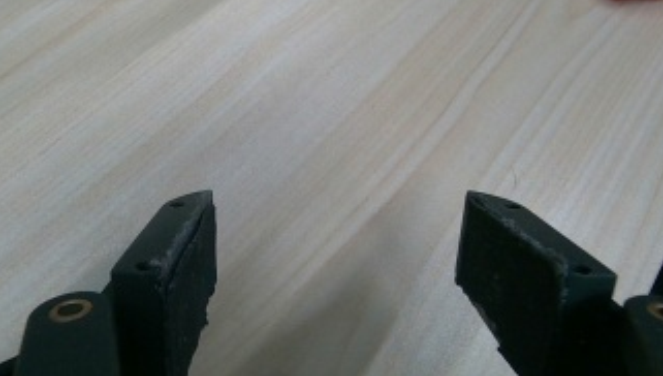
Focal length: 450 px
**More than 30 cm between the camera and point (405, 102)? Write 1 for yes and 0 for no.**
0

